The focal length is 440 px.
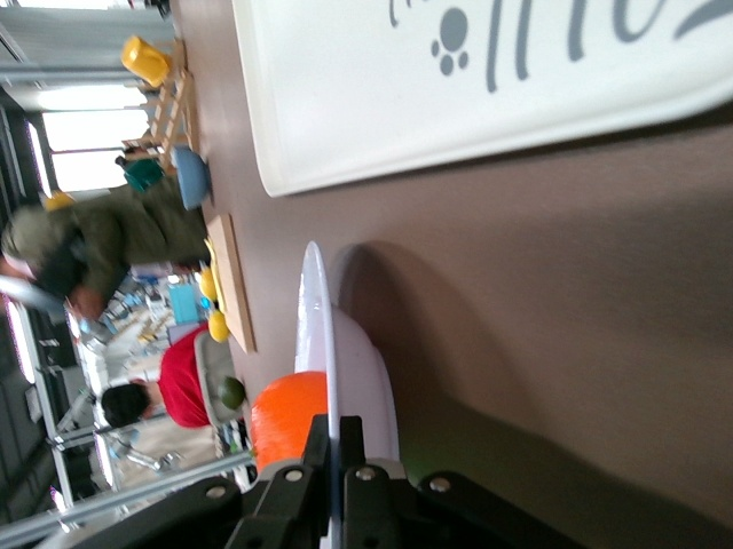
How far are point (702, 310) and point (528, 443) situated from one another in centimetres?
7.4

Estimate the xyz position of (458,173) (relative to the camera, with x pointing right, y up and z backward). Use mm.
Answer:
(30, 35, -151)

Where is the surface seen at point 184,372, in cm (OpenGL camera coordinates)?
(-75.6, -39.4, -181.0)

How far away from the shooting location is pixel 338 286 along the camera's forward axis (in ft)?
0.948

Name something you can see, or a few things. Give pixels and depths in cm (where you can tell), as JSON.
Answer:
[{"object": "orange", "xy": [286, 412], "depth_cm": 19.9}, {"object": "plate", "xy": [323, 342]}]

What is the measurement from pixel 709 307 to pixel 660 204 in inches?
0.89

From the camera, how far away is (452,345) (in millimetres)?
174

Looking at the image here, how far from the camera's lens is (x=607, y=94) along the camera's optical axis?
3.72 inches

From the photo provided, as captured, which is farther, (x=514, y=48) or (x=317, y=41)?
(x=317, y=41)

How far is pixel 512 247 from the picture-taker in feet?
0.439

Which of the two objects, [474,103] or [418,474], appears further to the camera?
[418,474]

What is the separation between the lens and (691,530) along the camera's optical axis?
0.319 feet

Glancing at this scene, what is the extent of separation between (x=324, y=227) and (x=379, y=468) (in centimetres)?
19.6

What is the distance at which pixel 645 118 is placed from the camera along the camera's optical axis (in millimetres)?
78

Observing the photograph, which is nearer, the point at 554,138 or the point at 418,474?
the point at 554,138

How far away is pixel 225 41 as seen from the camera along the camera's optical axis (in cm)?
50.9

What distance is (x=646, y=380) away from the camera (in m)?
0.101

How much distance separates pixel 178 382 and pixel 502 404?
1894mm
